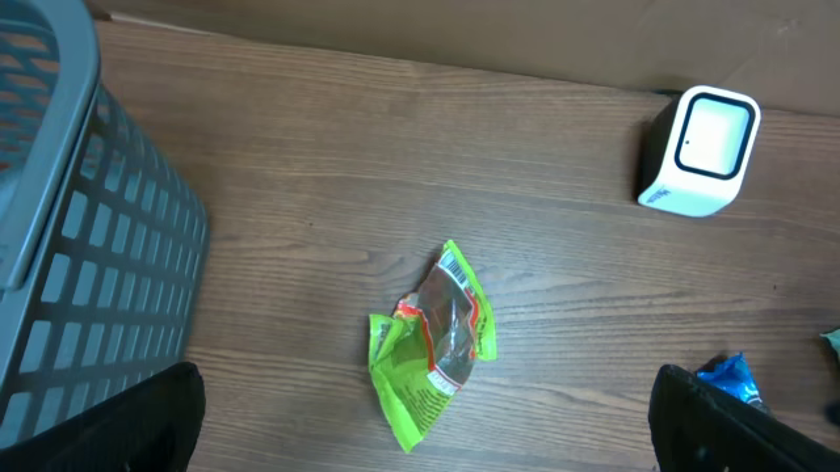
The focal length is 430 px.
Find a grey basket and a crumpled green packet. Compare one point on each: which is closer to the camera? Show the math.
Grey basket: pixel (79, 262), depth ~ 25.5 cm
Crumpled green packet: pixel (433, 337), depth ~ 40.5 cm
Comparison: 25.5 < 40.5
Answer: grey basket
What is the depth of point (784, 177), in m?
0.532
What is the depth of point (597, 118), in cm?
53.9
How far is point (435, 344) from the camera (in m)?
0.400
